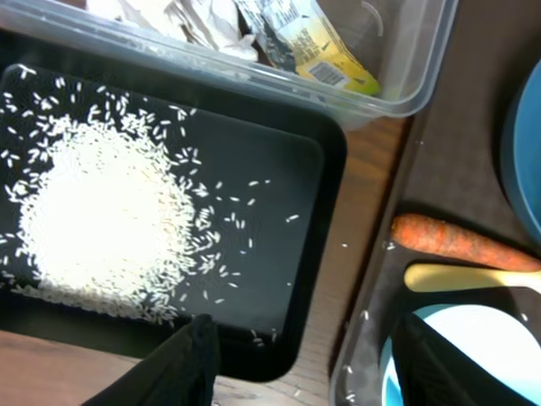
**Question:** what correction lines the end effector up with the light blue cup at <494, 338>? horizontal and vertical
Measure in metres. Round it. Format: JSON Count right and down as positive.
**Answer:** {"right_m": 0.14, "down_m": 0.13}

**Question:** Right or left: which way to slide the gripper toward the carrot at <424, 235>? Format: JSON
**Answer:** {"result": "right"}

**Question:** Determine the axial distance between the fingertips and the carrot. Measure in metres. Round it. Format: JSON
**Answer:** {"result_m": 0.16}

